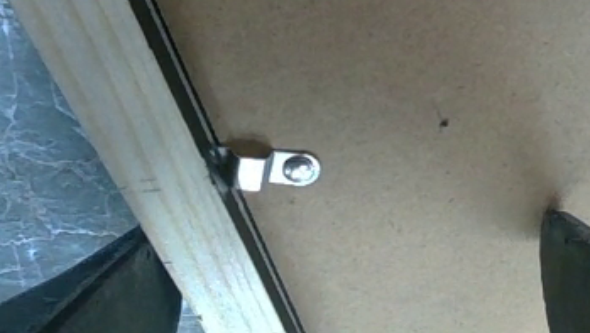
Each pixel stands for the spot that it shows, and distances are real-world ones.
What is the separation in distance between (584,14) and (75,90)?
0.08 metres

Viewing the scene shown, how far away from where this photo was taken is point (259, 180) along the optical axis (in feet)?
0.45

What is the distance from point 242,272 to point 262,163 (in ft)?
0.08

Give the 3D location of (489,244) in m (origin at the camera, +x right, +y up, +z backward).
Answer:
(0.042, -0.017, -0.154)

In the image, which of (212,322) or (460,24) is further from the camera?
(212,322)

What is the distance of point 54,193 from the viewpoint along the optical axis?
0.15 m

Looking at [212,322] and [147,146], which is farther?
[212,322]

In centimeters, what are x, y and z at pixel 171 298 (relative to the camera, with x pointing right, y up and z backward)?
(-2.3, -2.5, -14.3)

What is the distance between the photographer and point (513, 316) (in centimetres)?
17.1

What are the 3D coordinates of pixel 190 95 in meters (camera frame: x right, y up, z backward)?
(-0.017, 0.012, -0.126)

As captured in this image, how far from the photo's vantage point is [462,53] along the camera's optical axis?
0.12m

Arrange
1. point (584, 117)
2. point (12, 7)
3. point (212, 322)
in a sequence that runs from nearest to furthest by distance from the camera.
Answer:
point (12, 7), point (584, 117), point (212, 322)

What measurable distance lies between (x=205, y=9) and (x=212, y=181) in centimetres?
3.2

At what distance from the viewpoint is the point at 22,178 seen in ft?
0.47

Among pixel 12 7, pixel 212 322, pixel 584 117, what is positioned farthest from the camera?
pixel 212 322

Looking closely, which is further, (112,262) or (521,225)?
(521,225)

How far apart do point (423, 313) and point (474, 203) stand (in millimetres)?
35

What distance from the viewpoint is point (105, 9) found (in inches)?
4.34

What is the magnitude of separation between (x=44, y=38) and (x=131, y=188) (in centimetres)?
3.1

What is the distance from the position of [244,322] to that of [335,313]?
22 mm

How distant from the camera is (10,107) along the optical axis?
0.13 m

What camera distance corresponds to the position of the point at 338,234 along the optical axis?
0.489ft

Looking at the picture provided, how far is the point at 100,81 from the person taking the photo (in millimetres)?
118
